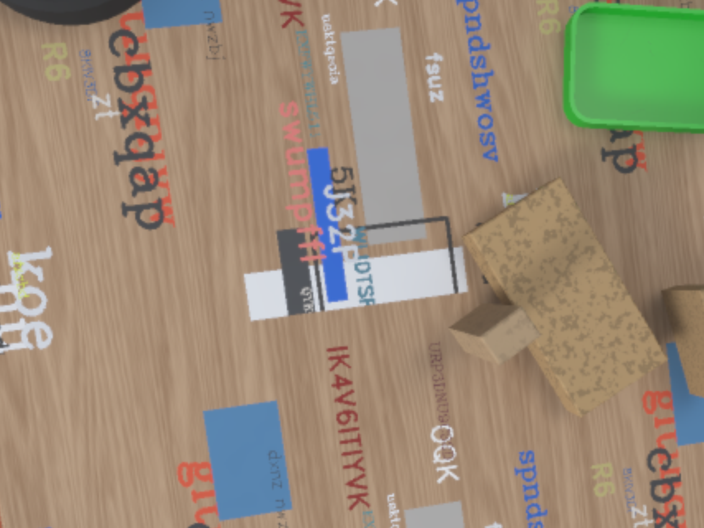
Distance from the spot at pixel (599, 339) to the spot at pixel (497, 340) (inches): 3
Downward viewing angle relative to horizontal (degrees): 87
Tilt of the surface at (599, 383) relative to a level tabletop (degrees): 0
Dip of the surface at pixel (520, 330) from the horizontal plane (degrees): 0
